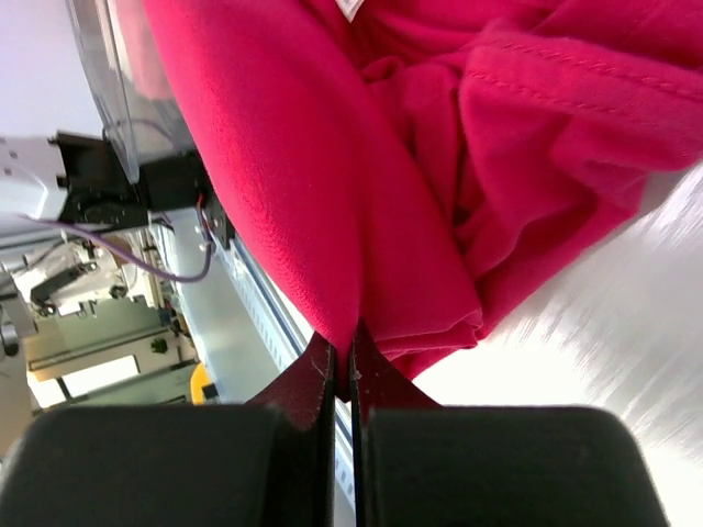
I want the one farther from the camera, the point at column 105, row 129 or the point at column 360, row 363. the point at column 105, row 129
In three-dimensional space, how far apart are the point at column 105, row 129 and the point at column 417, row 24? 425 millimeters
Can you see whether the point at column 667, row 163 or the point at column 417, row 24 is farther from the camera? the point at column 417, row 24
